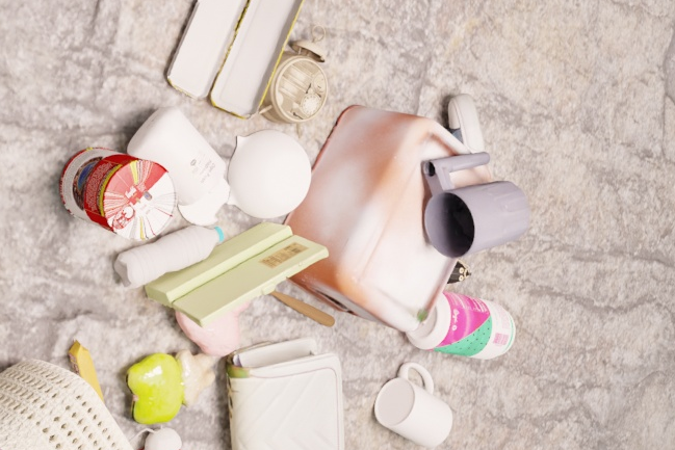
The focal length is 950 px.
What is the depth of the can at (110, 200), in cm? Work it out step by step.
Edge pixels: (62, 172), (173, 212)
Physical span ≈ 12.9 cm
Span in pixels = √((173 - 62)² + (212 - 172)²) = 118 px
Depth = focal length · physical span / span in pixels = 950 · 12.9 / 118 = 103.9 cm
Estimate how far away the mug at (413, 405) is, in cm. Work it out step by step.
Edge pixels: (380, 388), (452, 426)
Physical span ≈ 11.9 cm
Span in pixels = √((452 - 380)² + (426 - 388)²) = 81 px
Depth = focal length · physical span / span in pixels = 950 · 11.9 / 81 = 139.6 cm
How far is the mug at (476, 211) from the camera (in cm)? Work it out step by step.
Edge pixels: (423, 210), (530, 210)
Physical span ≈ 13.2 cm
Span in pixels = 530 - 423 = 107 px
Depth = focal length · physical span / span in pixels = 950 · 13.2 / 107 = 117.2 cm
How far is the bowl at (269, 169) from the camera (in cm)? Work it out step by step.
Edge pixels: (269, 129), (269, 219)
Physical span ≈ 11.4 cm
Span in pixels = 219 - 129 = 90 px
Depth = focal length · physical span / span in pixels = 950 · 11.4 / 90 = 120.3 cm
